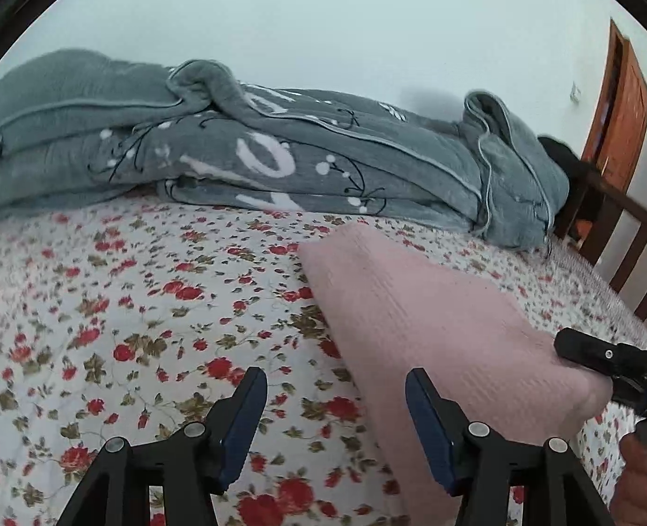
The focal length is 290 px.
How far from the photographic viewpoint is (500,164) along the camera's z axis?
1.723 feet

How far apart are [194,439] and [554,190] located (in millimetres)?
800

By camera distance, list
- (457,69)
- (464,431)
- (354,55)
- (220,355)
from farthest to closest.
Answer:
(457,69), (354,55), (220,355), (464,431)

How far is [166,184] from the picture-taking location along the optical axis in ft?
1.32

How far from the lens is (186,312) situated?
0.22 metres

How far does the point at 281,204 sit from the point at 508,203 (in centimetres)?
47.6

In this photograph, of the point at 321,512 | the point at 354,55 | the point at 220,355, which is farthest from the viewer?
the point at 354,55

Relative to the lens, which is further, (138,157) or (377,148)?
(377,148)

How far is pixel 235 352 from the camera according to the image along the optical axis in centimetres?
20.1

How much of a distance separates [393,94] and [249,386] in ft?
2.82

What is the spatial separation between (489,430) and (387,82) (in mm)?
867

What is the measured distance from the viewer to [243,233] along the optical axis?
371 millimetres

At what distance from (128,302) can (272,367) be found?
0.15m

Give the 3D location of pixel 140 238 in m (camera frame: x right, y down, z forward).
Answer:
(-0.234, -0.038, 0.316)

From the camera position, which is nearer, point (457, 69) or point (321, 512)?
point (321, 512)

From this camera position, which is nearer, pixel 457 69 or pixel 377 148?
pixel 377 148

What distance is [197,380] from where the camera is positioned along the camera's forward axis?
169 millimetres

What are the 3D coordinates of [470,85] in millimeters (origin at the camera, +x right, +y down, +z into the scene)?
(473, -615, 738)

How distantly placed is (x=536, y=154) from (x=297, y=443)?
0.75 meters

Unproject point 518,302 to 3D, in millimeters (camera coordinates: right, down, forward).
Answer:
(295, 52, 363)

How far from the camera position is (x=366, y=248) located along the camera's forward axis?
0.26m

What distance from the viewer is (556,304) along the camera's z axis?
394 millimetres

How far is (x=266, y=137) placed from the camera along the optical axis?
1.356 ft
